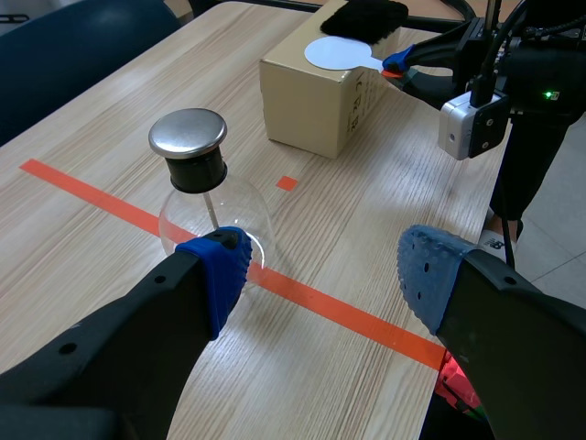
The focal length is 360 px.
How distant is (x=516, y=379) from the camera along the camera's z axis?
0.277 ft

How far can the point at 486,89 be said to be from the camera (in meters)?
0.246

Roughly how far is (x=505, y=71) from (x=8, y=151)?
22.74 inches

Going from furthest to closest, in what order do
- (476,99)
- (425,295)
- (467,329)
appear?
(476,99) → (425,295) → (467,329)

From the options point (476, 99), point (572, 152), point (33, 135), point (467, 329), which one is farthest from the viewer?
point (572, 152)

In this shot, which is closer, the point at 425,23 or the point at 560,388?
the point at 560,388

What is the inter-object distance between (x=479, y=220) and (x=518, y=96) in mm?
120

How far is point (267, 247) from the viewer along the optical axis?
0.323 m

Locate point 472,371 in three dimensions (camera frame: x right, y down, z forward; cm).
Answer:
(5.0, 4.1, 10.1)

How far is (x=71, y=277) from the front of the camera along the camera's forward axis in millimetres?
345

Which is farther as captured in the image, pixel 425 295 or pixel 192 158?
pixel 192 158

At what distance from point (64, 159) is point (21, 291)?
0.190m

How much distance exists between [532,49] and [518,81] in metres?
0.023

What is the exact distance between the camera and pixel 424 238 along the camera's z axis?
0.120m

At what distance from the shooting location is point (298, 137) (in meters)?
0.427

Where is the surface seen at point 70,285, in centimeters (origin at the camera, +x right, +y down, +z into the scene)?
(-21.4, 5.5, 34.0)

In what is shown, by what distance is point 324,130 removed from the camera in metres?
0.400

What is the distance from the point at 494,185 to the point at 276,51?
0.915 ft

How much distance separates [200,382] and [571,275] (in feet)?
4.324

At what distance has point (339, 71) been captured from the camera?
35.7 cm

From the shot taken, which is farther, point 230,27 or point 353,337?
point 230,27

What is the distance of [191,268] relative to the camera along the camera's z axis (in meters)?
0.102

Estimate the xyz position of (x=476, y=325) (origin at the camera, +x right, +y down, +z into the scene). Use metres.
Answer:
(0.049, 0.027, 0.097)
